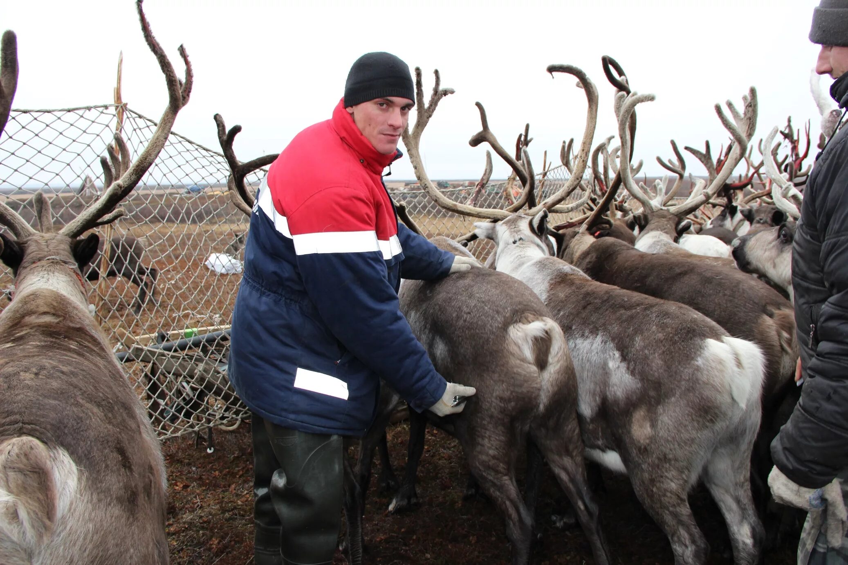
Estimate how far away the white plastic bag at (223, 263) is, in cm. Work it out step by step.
Edges: (205, 263), (241, 264)
Physical size ≈ 33.1 cm
Size in the image = √((241 - 205)² + (264 - 263)²) = 36 px
Focal length ≈ 560 px
Distance from the camera = focal length · physical size / size in the image = 560 · 33.1 / 36 = 514.9 cm
